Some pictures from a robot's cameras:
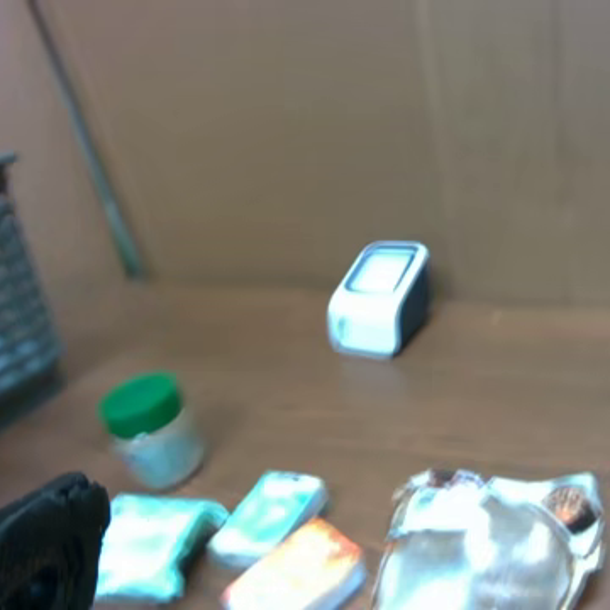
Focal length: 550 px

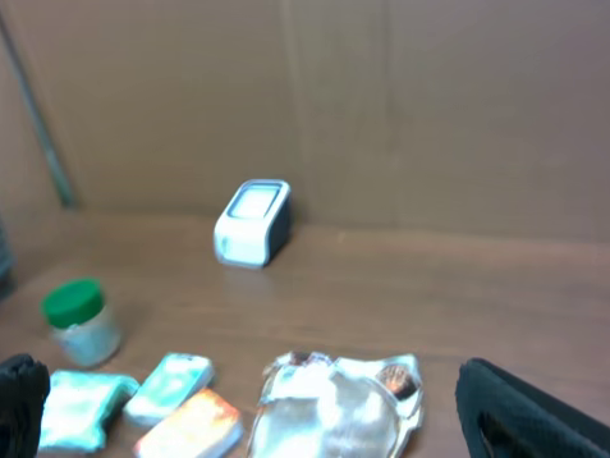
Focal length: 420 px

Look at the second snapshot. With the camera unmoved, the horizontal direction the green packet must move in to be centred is right.
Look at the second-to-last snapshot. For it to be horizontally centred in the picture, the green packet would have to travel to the right.
